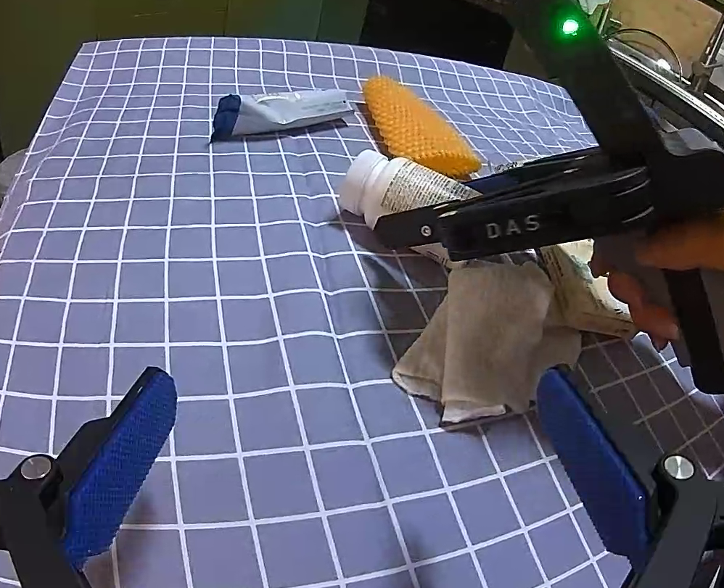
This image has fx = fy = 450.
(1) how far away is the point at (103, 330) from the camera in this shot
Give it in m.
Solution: Somewhere near 0.181 m.
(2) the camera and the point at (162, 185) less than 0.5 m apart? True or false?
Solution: True
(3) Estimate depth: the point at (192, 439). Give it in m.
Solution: Roughly 0.160 m from the viewpoint.
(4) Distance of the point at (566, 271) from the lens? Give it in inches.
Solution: About 10.1 in.
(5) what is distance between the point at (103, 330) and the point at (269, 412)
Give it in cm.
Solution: I get 8.7 cm.
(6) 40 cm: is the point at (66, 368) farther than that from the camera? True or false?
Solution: False
